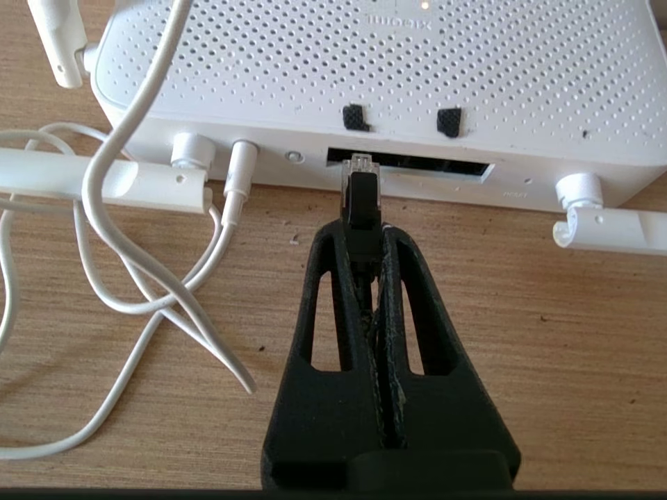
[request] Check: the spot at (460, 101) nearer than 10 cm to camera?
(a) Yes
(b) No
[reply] b
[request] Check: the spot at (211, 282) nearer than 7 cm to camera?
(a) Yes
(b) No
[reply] b
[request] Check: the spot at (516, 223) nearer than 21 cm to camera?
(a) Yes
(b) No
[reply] a
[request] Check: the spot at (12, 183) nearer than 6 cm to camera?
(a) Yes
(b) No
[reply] b
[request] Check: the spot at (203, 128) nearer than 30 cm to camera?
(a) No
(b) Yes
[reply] b
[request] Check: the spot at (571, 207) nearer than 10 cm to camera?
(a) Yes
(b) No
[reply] b
